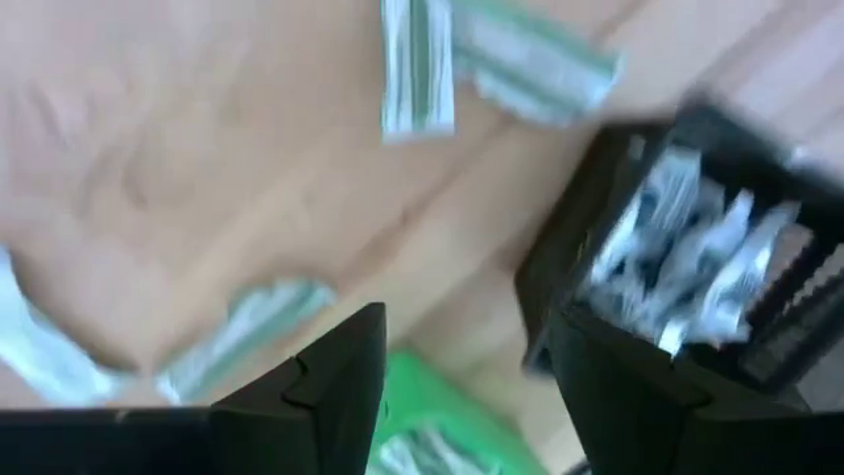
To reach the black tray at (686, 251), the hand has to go right.
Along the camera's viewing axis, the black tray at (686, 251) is 18.4 cm out.
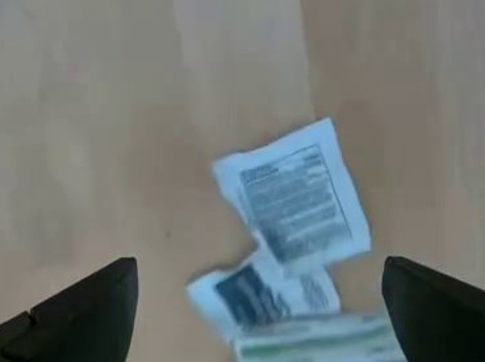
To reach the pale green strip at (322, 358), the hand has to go right.
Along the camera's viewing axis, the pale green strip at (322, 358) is 18.4 cm out.
